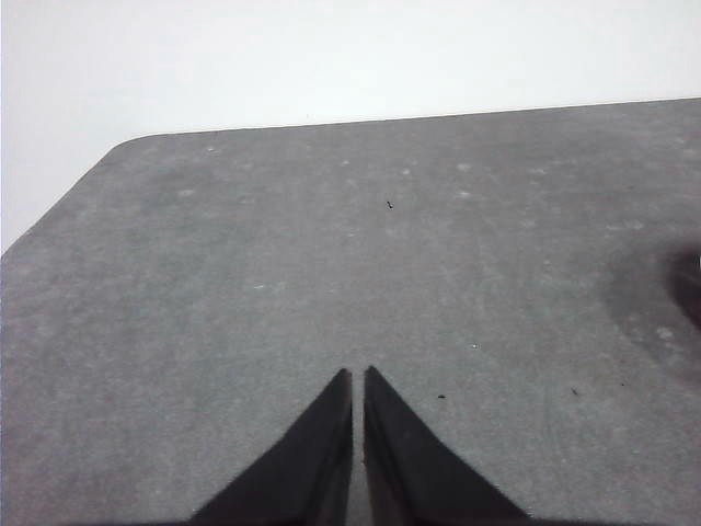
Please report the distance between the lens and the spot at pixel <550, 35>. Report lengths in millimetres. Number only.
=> 649
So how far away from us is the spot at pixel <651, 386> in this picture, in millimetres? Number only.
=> 274
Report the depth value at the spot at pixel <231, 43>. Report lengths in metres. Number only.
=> 0.634
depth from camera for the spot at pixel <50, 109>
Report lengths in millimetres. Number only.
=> 661
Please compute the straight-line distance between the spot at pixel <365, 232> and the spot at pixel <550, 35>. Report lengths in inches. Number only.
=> 16.6
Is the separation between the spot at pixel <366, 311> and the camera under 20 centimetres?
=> No.
